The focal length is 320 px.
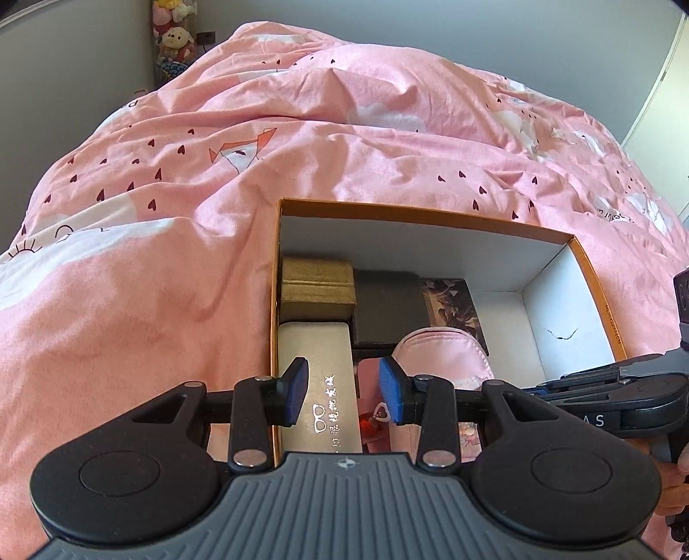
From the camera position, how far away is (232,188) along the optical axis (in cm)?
30.9

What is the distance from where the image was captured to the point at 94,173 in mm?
280

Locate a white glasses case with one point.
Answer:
(316, 379)

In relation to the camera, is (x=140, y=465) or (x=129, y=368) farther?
(x=129, y=368)

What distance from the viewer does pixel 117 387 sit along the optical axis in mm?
146

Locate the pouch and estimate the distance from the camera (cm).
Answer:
(439, 349), 22.5 cm

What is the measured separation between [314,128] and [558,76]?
2040 millimetres

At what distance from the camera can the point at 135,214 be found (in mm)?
273

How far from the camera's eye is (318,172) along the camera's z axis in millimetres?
365

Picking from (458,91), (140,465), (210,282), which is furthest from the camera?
(458,91)

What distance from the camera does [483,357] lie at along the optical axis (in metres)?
0.219

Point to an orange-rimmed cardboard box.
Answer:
(430, 217)

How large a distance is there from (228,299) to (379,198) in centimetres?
19.9

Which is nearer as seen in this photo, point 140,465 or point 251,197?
point 140,465

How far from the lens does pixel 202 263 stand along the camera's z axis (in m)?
0.256

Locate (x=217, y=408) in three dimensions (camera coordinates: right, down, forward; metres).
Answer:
(-0.040, 0.038, 0.090)

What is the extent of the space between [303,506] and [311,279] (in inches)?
8.29

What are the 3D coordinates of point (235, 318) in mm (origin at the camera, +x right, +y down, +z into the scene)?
(-93, 26, 262)

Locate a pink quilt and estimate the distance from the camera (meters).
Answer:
(215, 194), 0.314 meters

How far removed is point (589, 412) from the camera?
0.105 meters

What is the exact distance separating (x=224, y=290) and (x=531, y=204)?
0.442m
